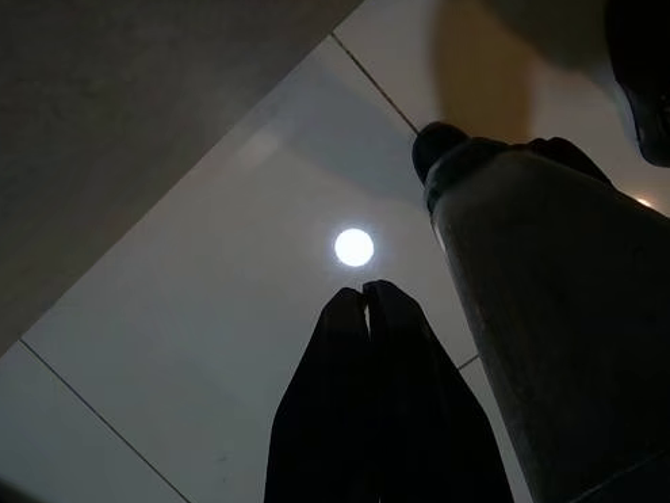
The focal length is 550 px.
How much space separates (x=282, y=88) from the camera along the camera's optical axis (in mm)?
594

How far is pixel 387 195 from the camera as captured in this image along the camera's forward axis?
634 mm

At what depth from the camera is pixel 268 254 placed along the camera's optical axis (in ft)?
2.180

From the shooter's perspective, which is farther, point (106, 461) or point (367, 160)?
point (106, 461)

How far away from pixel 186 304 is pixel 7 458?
39.2 cm

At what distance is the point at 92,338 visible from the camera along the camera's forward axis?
0.718 m

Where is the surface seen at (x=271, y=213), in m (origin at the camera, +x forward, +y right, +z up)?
(0.646, -0.076, 0.045)

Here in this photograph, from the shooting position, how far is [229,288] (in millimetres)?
682

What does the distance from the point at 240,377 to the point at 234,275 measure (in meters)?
0.145

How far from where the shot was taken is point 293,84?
0.591m

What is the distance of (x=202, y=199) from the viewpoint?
643 mm

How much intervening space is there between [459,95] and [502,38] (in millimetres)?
72

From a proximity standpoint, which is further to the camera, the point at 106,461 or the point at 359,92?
the point at 106,461

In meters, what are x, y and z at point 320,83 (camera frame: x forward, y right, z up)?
(0.590, -0.017, 0.183)

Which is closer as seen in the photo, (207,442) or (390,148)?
(390,148)

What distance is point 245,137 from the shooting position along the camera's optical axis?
2.015ft

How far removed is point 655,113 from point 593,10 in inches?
4.88

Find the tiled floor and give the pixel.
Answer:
[228,301]
